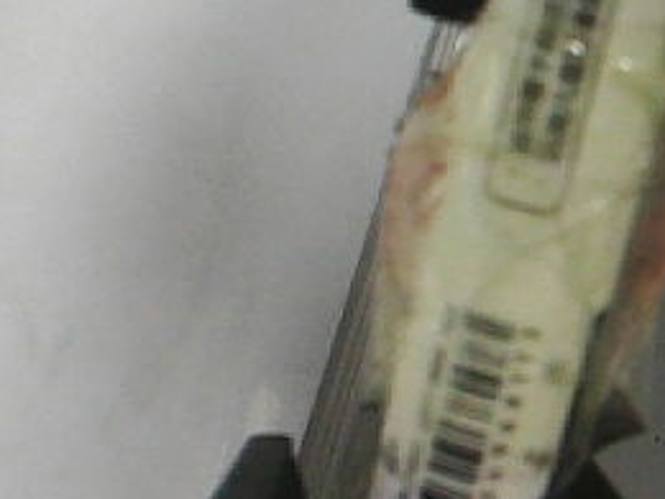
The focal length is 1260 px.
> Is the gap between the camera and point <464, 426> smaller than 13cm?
Yes
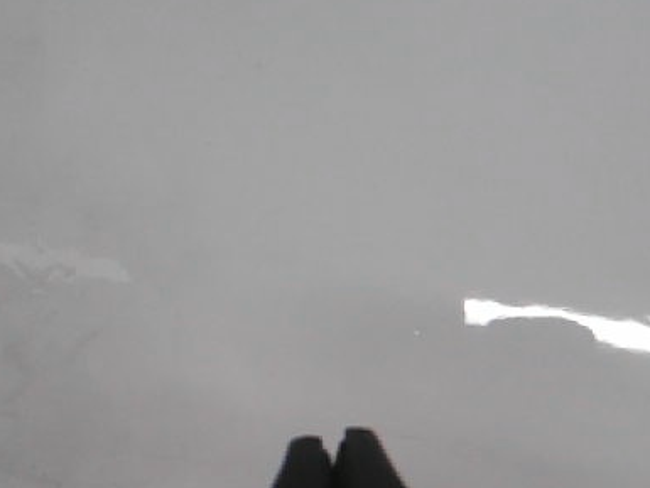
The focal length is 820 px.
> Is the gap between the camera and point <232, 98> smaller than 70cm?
Yes
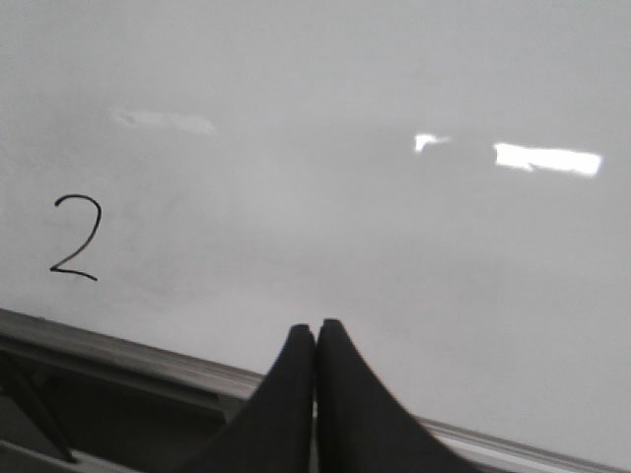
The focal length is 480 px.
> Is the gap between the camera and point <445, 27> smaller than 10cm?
No
